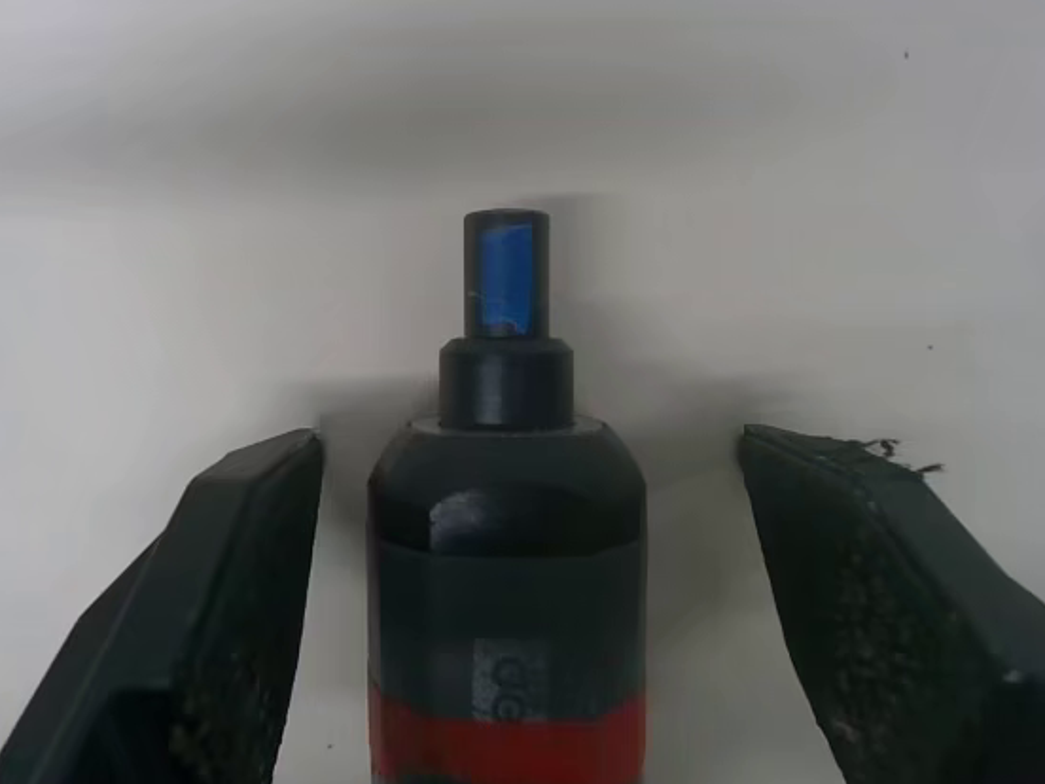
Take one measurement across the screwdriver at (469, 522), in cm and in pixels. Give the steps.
Actual span ≈ 3.2 cm
Opposite edges: (368, 522), (646, 522)
Span in pixels = 646 − 368 = 278 px
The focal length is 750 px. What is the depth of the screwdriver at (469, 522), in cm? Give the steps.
Distance from the camera = focal length × actual span ÷ span in pixels = 750 × 3.2 ÷ 278 = 8.6 cm
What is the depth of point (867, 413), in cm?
10.5
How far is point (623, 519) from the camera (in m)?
0.084
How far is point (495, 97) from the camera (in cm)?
10.3
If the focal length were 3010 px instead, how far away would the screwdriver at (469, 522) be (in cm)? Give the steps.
Distance from the camera = focal length × actual span ÷ span in pixels = 3010 × 3.2 ÷ 278 = 34.6 cm
